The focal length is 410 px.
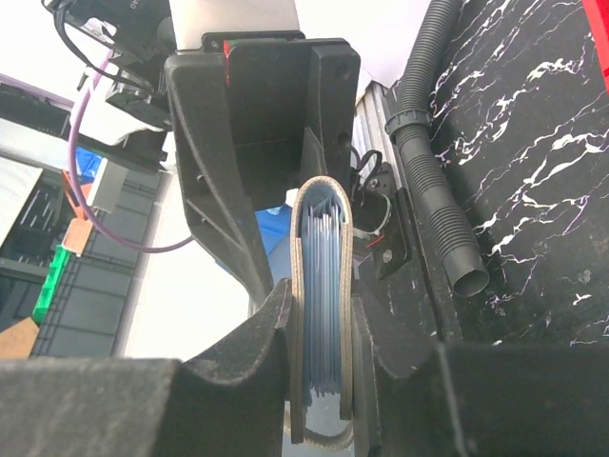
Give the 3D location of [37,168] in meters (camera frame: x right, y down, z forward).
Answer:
(-1.749, -0.396, 2.812)

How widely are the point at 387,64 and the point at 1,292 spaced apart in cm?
277.3

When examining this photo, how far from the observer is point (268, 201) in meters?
0.25

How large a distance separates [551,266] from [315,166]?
28.2cm

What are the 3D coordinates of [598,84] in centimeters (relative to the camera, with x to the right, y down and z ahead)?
(28.5, -14.0, 38.0)

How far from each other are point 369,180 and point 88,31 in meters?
0.51

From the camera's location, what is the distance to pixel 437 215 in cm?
46.7

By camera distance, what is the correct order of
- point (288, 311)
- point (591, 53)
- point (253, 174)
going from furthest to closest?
point (591, 53)
point (253, 174)
point (288, 311)

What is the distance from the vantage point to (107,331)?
7.790ft

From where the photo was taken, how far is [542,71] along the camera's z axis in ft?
1.46

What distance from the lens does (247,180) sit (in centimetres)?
23.6

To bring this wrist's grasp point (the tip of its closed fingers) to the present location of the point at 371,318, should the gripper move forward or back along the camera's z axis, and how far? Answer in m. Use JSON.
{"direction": "back", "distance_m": 0.050}

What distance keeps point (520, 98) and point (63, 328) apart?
2.52 metres

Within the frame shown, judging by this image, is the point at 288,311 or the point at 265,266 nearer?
the point at 288,311

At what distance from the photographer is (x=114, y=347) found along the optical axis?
236.8 centimetres

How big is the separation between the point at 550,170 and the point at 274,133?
1.045ft

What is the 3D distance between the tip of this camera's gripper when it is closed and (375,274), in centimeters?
48.0

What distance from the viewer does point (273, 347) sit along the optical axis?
3.36 inches

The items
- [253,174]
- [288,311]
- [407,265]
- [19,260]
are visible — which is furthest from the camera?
[19,260]

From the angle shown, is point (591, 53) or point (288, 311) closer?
point (288, 311)

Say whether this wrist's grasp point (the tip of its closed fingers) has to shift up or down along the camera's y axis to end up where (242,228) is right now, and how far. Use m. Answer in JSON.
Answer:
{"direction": "up", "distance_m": 0.021}

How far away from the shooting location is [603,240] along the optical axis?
33.2 centimetres

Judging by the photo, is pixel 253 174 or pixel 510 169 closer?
pixel 253 174

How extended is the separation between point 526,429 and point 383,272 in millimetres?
579

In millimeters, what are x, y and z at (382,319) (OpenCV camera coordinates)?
(19, 22, 99)

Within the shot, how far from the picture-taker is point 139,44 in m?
0.23

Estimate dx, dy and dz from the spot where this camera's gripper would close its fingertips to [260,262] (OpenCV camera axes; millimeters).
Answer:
(-28, -5, 44)
